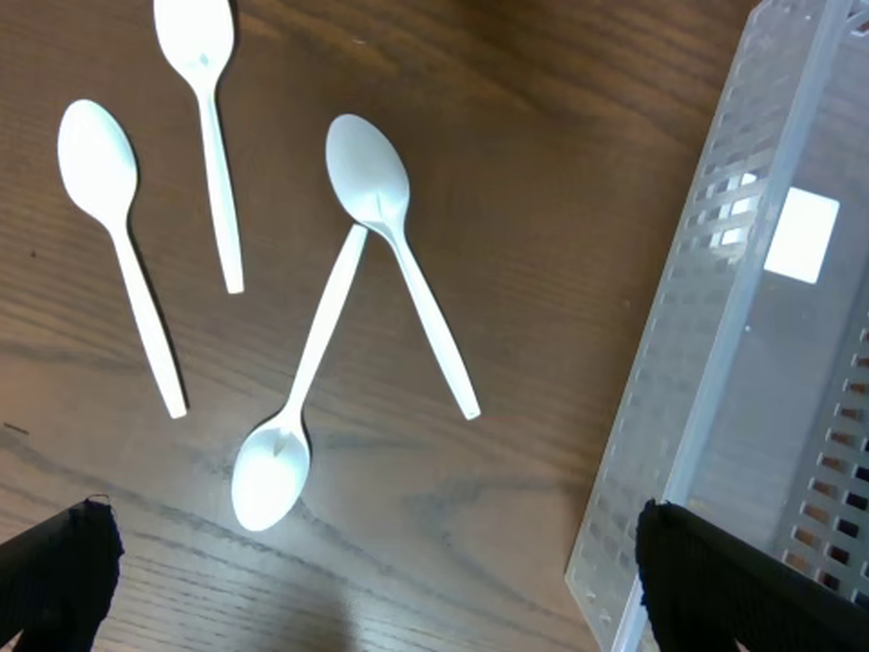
State whether the white bin at 779,424 appears to the right or left of the fingertips in the image.
right
right or left: where does the white bin at 779,424 have to go to get to the white spoon at 96,156?
left
Relative to where the white spoon at 96,156 is in the frame, is the white bin at 779,424 up or down?
down
